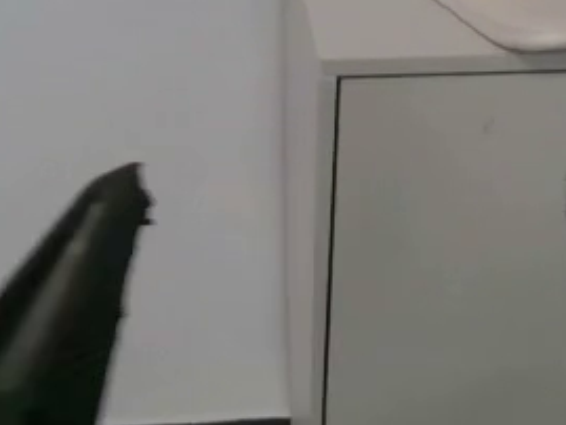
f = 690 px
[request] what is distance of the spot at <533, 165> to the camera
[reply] Roughly 35.0 cm.
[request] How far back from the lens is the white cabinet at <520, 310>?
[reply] Approximately 42.2 cm.
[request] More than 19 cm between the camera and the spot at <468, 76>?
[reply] yes
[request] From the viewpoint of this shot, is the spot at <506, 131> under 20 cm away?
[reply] no
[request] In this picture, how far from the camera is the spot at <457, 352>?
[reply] It's roughly 44.1 cm from the lens.
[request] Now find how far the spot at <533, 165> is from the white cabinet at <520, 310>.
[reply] roughly 11.3 cm
